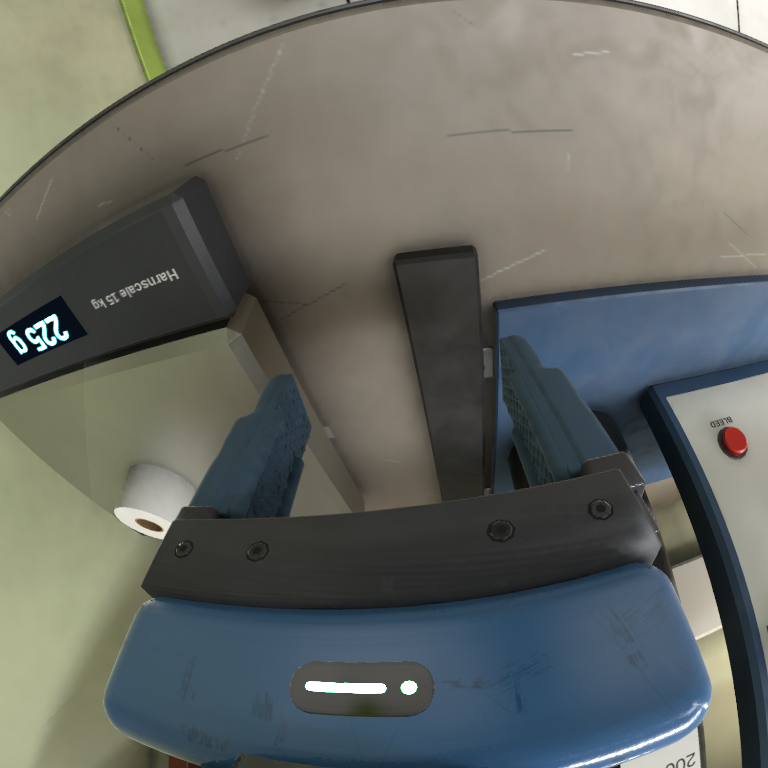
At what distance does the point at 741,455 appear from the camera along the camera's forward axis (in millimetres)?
189

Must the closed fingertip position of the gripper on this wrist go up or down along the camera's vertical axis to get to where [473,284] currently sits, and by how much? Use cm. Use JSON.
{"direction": "up", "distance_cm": 5.3}

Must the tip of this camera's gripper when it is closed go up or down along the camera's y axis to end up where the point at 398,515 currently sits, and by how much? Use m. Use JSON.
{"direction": "down", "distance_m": 0.023}

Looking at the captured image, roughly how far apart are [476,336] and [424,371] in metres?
0.043

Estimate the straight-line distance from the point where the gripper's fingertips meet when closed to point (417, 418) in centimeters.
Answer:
14.9

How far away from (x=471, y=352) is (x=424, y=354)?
29 mm

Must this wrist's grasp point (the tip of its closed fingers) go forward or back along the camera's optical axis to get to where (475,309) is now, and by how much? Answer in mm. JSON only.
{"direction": "forward", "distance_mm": 51}

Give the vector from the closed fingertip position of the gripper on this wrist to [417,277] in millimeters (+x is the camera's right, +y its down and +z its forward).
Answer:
(11, -56, 39)

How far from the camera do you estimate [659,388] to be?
9.81 inches

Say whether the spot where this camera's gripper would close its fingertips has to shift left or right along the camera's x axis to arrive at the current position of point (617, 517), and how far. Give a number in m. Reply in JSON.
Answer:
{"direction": "right", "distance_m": 0.032}

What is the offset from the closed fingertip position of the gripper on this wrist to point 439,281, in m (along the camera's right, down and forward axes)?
(0.023, -0.054, 0.040)

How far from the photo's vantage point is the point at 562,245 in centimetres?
19.0

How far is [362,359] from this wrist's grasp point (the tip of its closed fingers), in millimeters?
102

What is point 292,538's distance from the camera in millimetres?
65

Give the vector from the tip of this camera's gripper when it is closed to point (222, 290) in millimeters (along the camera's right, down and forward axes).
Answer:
(-83, -45, 13)

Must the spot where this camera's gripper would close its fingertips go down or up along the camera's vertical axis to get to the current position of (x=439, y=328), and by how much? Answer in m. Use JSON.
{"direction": "up", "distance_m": 0.032}

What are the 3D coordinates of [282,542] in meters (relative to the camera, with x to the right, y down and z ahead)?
(-0.019, 0.029, 0.064)

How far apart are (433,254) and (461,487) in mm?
242

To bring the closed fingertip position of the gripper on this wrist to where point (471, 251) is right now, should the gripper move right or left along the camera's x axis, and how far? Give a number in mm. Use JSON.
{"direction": "right", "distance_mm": 38}

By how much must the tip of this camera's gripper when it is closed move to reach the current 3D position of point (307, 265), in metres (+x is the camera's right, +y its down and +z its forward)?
(-0.048, -0.066, 0.047)
